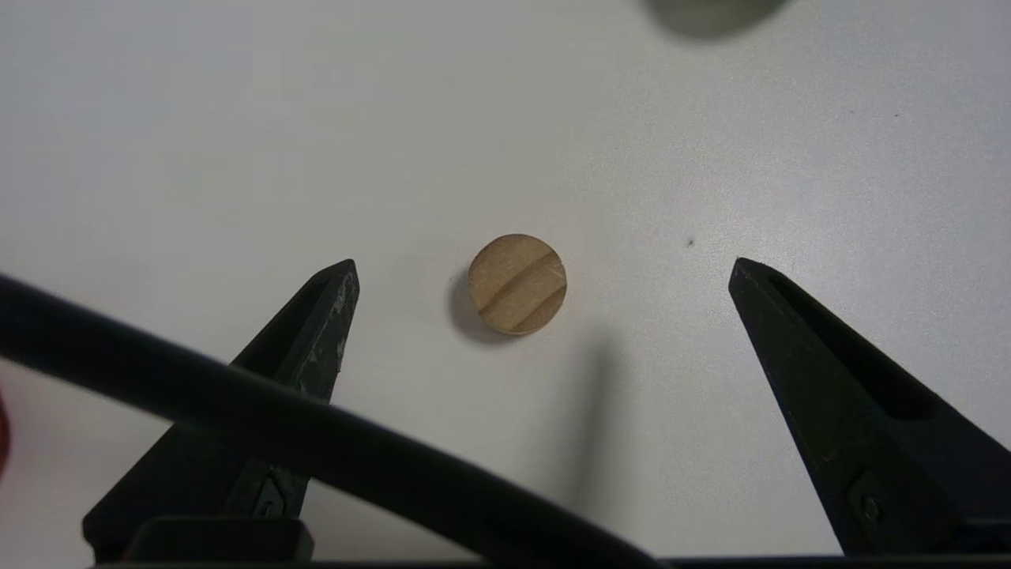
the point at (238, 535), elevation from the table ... 0.124 meters
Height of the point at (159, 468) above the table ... 0.115 meters
